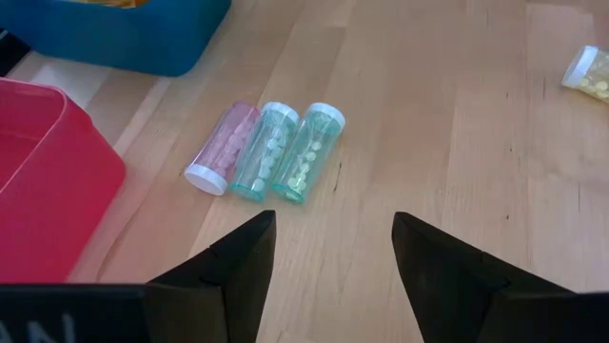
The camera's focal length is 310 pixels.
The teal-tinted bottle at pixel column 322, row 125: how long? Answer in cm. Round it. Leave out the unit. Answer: 6
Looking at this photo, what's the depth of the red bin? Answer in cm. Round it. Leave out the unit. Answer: 16
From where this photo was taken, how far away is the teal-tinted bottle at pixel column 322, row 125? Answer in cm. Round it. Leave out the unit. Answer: 20
